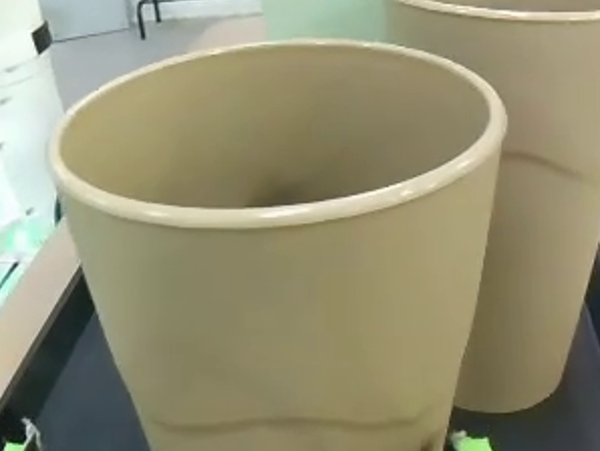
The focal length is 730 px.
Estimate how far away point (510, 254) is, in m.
0.225
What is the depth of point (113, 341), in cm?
13.8
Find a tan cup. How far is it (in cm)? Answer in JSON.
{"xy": [238, 154], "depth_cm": 18.1}
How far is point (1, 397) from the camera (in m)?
0.289
